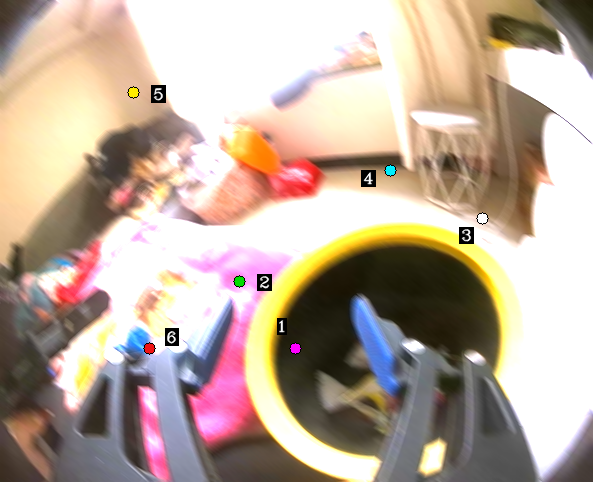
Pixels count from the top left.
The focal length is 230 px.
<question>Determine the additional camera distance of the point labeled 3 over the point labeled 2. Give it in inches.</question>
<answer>17.3 inches</answer>
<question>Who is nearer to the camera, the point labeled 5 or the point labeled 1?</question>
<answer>the point labeled 1</answer>
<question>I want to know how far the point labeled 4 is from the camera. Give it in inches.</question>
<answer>51.3 inches</answer>
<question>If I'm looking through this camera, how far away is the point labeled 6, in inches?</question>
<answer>11.4 inches</answer>
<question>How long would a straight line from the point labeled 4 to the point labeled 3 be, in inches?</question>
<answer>26.9 inches</answer>
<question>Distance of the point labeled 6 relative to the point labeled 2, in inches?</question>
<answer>7.9 inches</answer>
